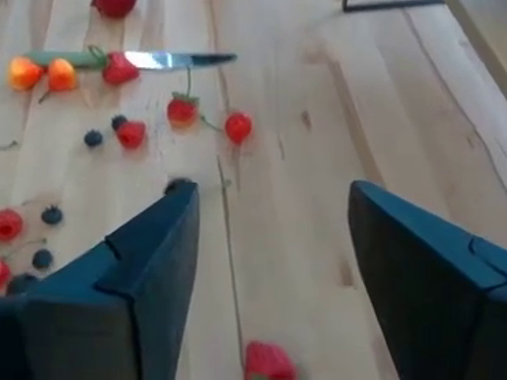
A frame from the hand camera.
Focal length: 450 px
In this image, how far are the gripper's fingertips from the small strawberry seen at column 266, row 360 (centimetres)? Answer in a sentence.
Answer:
The small strawberry seen at column 266, row 360 is located 19.8 cm from the end effector's fingertips.
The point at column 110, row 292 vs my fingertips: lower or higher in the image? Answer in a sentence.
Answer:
The point at column 110, row 292 is lower in the image.
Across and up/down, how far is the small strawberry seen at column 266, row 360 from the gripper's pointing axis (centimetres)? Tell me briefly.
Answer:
Shift 0.4 cm right and 16.7 cm down.
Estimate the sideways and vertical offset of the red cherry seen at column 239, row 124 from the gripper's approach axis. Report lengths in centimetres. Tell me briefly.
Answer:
You'd move 1.3 cm left and 7.3 cm down.
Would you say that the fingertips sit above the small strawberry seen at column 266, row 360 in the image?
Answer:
Yes.
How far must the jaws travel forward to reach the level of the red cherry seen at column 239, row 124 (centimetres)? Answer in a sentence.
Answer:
The gripper's remaining advance to be level with the red cherry seen at column 239, row 124 is 26.4 cm.
